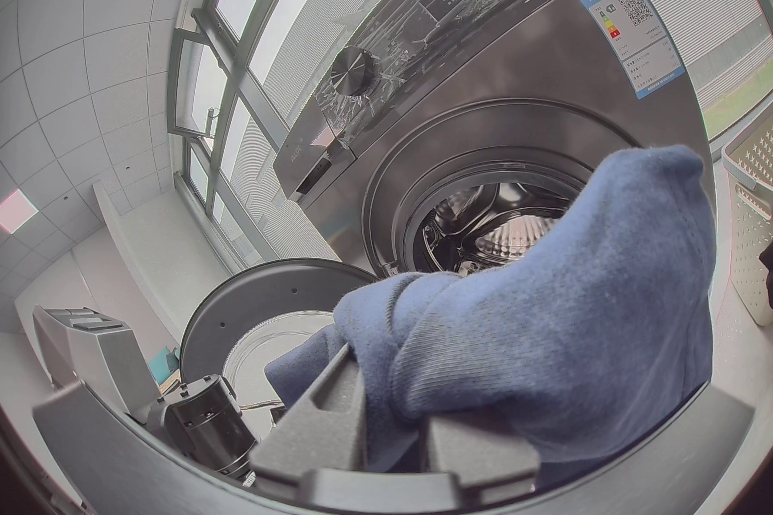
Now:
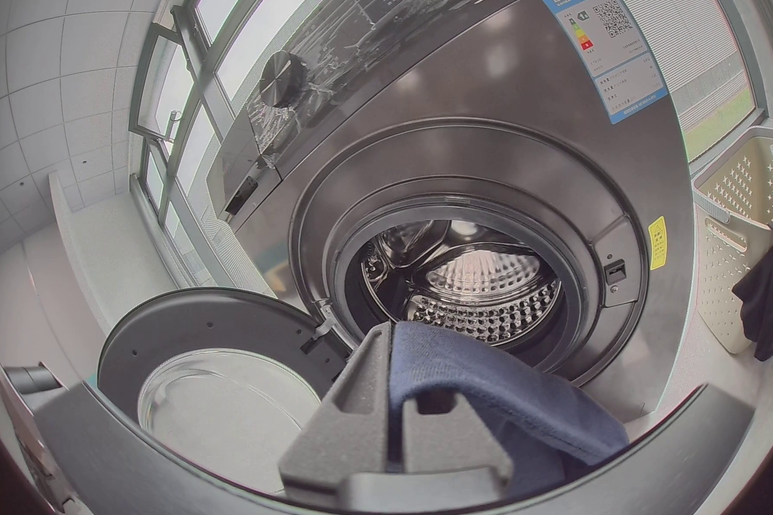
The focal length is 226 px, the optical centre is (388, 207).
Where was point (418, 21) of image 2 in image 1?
[475, 18]
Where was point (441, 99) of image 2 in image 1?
[499, 83]
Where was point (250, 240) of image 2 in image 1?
[321, 215]
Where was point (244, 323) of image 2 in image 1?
[324, 287]
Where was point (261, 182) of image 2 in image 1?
[335, 162]
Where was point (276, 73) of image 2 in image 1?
[348, 66]
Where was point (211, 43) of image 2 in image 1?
[239, 38]
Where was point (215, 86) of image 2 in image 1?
[249, 79]
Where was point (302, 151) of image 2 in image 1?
[376, 132]
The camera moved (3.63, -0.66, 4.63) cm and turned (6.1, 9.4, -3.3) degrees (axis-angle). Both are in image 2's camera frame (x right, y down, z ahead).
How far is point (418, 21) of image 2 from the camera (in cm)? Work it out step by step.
Match in image 1: (475, 18)
Lens distortion: too large to triangulate
Depth by eye ≈ 14.0 cm
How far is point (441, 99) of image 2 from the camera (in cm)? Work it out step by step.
Match in image 1: (499, 83)
Lens distortion: too large to triangulate
Depth by eye ≈ 16.3 cm
